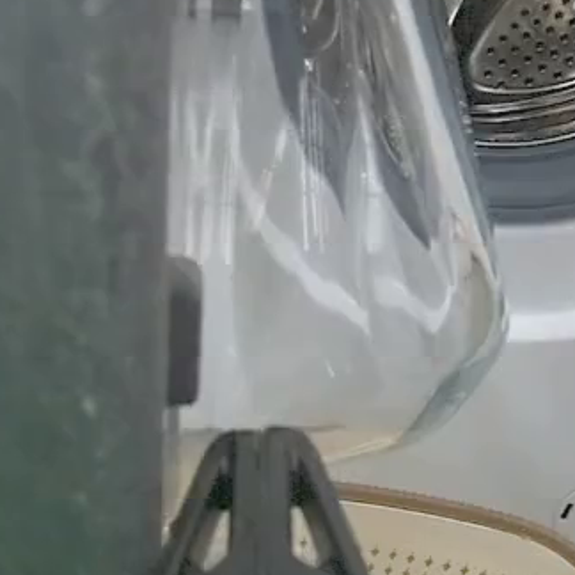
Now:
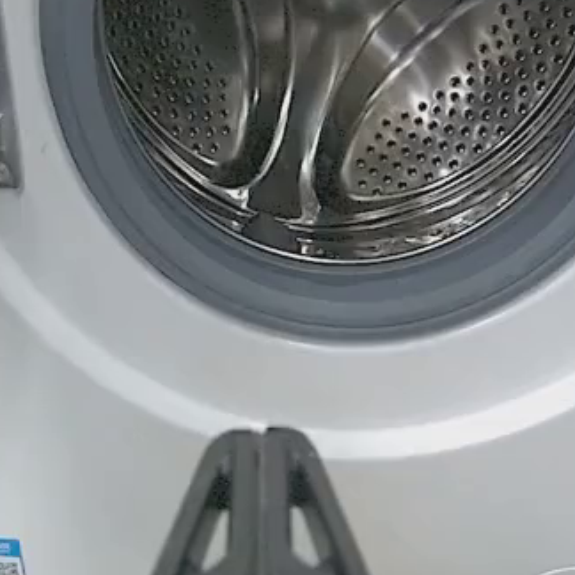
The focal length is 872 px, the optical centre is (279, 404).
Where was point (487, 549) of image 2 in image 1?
[561, 444]
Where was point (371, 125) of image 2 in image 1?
[509, 13]
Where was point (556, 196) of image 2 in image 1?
out of view
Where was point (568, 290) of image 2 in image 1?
out of view
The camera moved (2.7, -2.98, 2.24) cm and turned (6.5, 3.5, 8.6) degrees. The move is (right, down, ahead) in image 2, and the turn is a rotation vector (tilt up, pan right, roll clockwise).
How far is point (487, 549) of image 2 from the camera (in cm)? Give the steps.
In image 1: (561, 444)
Lens distortion: small
Without the rotation = (561, 444) rotated by (-6.5, -3.5, -8.6) degrees = (516, 504)
Shift in y = 504 - 549 = -45 px
Pixels from centre = 504 - 404 = 100 px
Depth = (focal length × move down - pixels from centre × move ahead) / shift = (872 × (-2.98) - 100 × 2.24) / (-45) = (-2598.56 - 224) / (-45) = -2822.56 / (-45) = 62.7 cm
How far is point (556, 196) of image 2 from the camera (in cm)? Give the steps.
In image 1: out of view, so can't triangulate
Estimated depth ≈ 49.8 cm
